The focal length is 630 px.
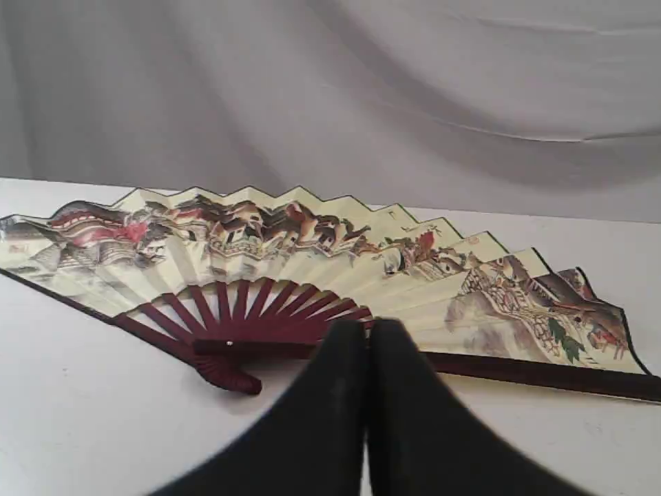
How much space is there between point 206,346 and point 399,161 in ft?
2.841

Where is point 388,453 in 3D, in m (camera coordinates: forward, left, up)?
(0.076, -0.007, -0.024)

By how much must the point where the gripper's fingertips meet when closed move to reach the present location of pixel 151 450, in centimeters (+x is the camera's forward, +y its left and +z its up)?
(25.5, 11.0, -9.4)

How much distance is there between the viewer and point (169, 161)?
51.92 inches

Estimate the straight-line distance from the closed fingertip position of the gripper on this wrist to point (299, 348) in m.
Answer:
0.317

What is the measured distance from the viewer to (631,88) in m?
1.094

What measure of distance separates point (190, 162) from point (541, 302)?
961mm

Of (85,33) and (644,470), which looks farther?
(85,33)

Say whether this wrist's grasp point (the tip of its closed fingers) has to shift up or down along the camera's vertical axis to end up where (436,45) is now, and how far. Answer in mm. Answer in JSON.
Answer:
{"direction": "up", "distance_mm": 391}

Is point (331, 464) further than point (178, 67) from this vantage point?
No

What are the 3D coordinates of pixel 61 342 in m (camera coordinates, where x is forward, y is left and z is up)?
(0.459, 0.189, -0.066)

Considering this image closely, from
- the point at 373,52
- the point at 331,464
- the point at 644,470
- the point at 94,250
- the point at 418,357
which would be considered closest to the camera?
the point at 331,464

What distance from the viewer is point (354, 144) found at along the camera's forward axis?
4.016 ft

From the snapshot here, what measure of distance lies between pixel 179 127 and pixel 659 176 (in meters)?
0.951

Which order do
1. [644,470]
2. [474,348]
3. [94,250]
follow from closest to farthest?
[644,470]
[474,348]
[94,250]

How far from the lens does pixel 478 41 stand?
1095 millimetres

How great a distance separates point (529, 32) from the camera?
3.519 ft

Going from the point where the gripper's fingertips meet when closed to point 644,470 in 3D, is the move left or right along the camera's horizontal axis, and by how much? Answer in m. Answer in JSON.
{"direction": "right", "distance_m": 0.180}

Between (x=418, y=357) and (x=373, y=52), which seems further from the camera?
(x=373, y=52)

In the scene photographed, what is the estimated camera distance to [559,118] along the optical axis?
3.738 ft

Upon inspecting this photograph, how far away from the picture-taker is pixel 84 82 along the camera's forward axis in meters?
1.270

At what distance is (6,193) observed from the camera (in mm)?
666

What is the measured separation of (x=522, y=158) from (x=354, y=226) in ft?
2.229

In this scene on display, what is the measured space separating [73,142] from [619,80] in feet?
3.573

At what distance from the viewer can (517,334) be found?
18.28 inches

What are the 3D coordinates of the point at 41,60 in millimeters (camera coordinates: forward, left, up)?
(1264, 573, 374)

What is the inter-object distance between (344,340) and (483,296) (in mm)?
419
